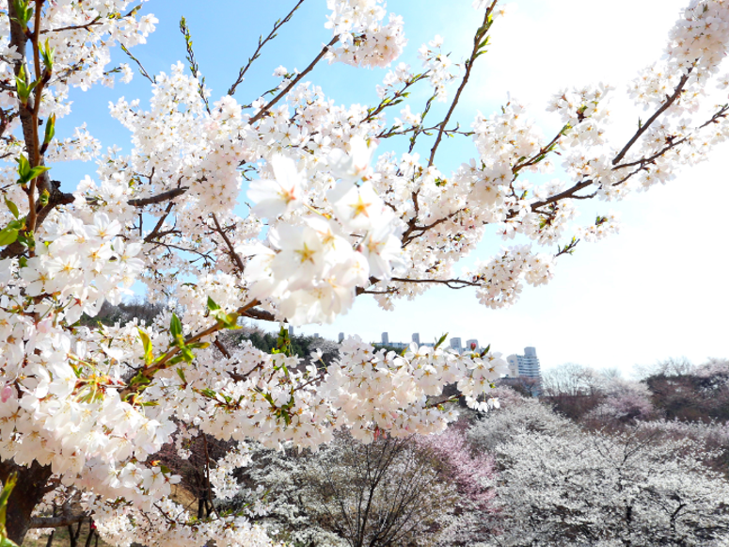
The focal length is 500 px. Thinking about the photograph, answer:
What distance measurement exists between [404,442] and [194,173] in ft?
43.8

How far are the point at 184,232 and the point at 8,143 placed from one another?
1615 millimetres

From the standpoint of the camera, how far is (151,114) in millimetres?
3987

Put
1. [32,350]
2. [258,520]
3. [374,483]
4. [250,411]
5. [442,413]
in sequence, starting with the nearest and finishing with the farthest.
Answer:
1. [32,350]
2. [250,411]
3. [442,413]
4. [374,483]
5. [258,520]

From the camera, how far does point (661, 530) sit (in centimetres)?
1375

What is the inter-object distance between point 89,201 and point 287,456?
17.5m

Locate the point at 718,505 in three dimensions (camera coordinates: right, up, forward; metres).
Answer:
(8.28, -5.49, 14.19)

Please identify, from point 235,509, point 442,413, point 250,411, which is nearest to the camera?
point 250,411

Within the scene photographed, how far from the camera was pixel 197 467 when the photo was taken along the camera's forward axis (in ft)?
49.6

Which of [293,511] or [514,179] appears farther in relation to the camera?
[293,511]

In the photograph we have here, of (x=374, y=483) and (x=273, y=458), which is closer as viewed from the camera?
(x=374, y=483)

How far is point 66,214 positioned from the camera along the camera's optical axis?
134cm

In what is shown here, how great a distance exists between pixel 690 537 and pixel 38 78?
1618 cm

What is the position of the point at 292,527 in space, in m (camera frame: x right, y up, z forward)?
(-2.35, -7.70, 15.80)

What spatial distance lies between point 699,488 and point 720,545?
139cm

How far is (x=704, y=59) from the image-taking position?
124 inches

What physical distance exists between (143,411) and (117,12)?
2.83 metres

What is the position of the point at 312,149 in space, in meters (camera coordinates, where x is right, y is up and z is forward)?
(-0.38, 0.87, 3.45)

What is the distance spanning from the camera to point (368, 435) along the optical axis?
3.76 meters

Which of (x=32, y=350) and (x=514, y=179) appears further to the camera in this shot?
(x=514, y=179)

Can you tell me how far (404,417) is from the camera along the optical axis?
389 centimetres

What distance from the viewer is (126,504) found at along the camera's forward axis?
396 cm

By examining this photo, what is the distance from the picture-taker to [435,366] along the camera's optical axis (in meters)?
3.53
